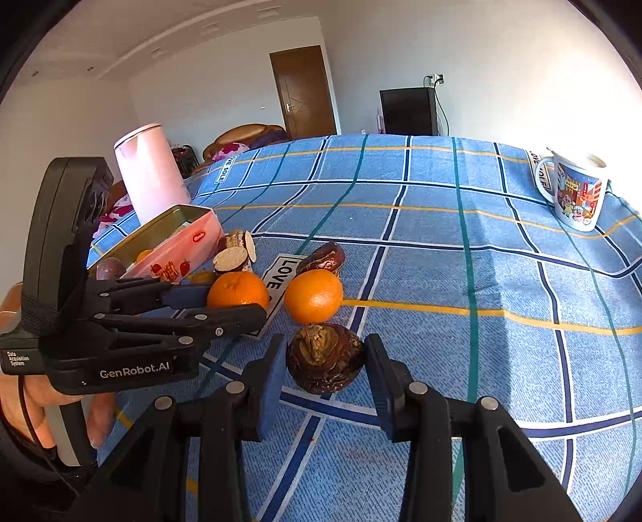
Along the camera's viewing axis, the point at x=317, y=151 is 16.1 in out.
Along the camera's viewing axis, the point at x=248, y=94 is 124.0 in out.
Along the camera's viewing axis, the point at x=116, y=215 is 72.1 in out.
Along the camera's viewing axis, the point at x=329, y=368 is 4.1 in out.
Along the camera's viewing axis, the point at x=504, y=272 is 6.3 in out.
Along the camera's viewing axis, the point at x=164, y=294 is 6.0 in out.
